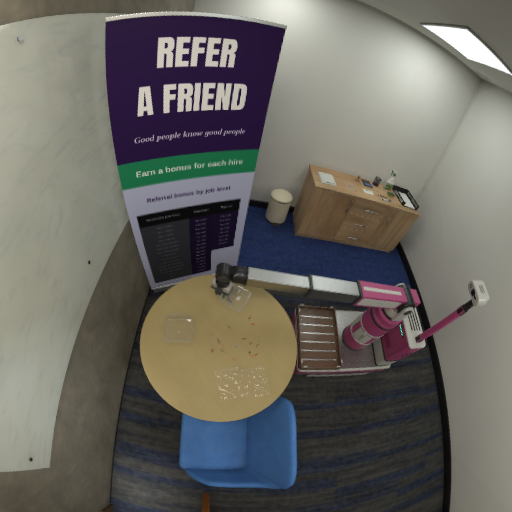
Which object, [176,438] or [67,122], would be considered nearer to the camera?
[67,122]

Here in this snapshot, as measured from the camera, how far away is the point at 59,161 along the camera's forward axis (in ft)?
2.004

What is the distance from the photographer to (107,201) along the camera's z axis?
3.447 feet

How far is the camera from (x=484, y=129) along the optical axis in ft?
4.561

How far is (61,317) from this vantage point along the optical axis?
742 millimetres

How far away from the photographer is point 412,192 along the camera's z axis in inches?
101.98

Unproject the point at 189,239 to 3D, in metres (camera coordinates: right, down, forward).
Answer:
(-0.477, -0.118, 1.661)

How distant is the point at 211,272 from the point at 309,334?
1000mm

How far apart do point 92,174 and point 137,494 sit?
205.2 centimetres

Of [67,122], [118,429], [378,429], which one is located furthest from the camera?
[378,429]

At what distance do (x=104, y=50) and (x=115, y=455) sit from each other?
2.385 m

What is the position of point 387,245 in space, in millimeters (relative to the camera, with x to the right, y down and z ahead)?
(1705, -136, 2765)

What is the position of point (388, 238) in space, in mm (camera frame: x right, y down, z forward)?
(1662, -220, 2667)

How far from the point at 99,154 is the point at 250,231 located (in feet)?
6.347

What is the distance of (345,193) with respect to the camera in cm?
220.9

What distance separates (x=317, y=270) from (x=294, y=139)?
4.620 feet

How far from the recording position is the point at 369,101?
5.966ft

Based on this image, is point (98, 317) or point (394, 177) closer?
point (98, 317)

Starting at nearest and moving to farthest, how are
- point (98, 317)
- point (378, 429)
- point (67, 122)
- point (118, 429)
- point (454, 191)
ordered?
point (67, 122), point (98, 317), point (118, 429), point (378, 429), point (454, 191)

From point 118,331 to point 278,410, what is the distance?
1.134 meters

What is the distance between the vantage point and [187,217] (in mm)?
1495

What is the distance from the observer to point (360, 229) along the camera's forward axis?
2587 millimetres
